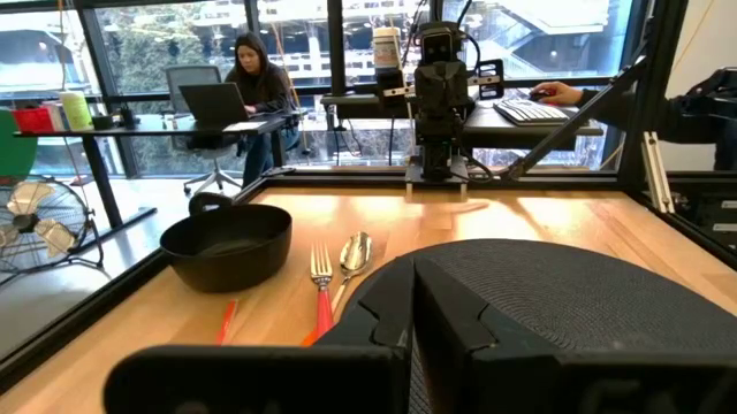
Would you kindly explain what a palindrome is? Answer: A palindrome is a word or phrase that reads the same forwards and backwards, such as "level".
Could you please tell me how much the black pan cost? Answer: The photo can't show that.
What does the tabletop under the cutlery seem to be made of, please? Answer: It seems to be made of light-coloured wood.
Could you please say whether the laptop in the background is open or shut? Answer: It's open.
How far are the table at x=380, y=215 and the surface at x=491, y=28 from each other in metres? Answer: 2.86 meters
